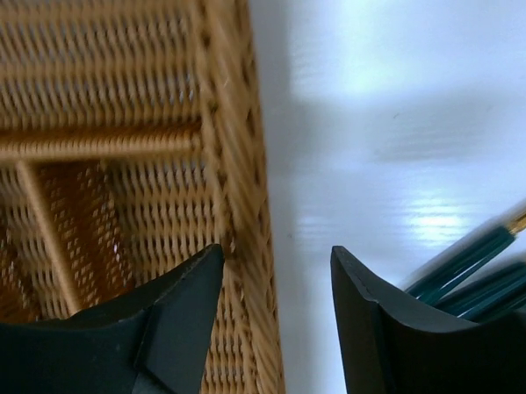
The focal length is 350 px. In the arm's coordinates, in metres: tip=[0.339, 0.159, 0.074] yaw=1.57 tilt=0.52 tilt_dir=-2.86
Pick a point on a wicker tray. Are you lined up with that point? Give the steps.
Wicker tray: at (126, 85)
Where the gripper would land: (294, 205)
Error right in the image ≈ -0.089 m
Error up in the image ≈ 0.067 m
Image right, in the arm's axes = (cos(yaw), sin(yaw)) = (cos(1.57), sin(1.57)) = (0.001, 1.000)
Image up, in the arm's axes = (-sin(yaw), cos(yaw)) = (-1.000, 0.001)
Move = error right × image right + error up × image up = -0.089 × (0.001, 1.000) + 0.067 × (-1.000, 0.001) = (-0.067, -0.089) m
Goal = tip + move = (0.339, 0.159) + (-0.067, -0.089) = (0.272, 0.070) m
Distance to move = √((-0.067)² + (-0.089)²) = 0.111 m
Lined up (within 0.02 m)? 0.111 ≥ 0.02, so no
